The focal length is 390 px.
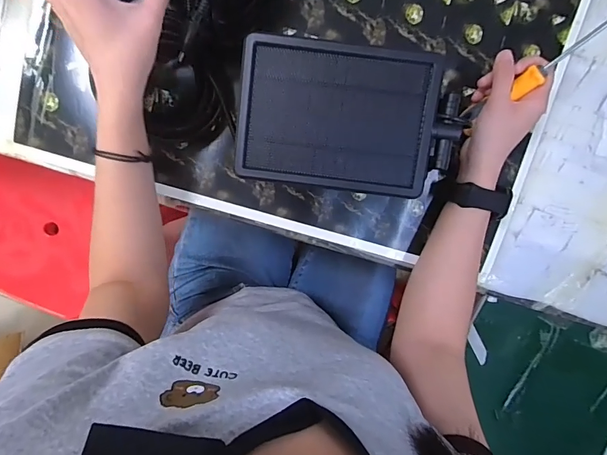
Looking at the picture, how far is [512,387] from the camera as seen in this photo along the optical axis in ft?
1.72

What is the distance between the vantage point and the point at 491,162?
0.42m

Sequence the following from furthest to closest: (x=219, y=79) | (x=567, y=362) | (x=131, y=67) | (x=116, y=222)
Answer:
(x=567, y=362) > (x=219, y=79) > (x=116, y=222) > (x=131, y=67)

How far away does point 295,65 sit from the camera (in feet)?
1.09

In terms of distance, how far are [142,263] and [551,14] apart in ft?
1.74

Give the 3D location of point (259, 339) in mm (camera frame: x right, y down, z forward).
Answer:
(-36, 91, 309)

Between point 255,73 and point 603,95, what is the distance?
0.42 meters

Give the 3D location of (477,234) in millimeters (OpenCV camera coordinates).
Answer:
(195, 9, 442)

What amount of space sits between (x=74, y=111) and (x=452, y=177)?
0.43 m

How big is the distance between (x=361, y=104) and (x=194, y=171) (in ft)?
0.71

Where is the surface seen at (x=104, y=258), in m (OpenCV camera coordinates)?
(-0.202, 0.032, 0.387)

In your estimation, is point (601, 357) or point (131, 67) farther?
point (601, 357)

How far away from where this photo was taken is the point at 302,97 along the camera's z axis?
336 mm

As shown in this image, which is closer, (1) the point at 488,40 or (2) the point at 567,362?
(1) the point at 488,40

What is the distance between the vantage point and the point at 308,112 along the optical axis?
338 mm

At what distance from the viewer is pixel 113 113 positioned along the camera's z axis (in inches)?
13.67

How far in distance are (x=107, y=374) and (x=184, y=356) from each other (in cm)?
4.9

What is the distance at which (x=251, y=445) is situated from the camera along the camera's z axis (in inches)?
8.40

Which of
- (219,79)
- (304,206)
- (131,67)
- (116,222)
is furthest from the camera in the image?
(304,206)

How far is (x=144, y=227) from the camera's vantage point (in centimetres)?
39.8

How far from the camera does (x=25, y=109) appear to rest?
1.421 ft

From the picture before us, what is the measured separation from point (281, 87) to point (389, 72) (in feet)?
0.30

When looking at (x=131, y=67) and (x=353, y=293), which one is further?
(x=353, y=293)
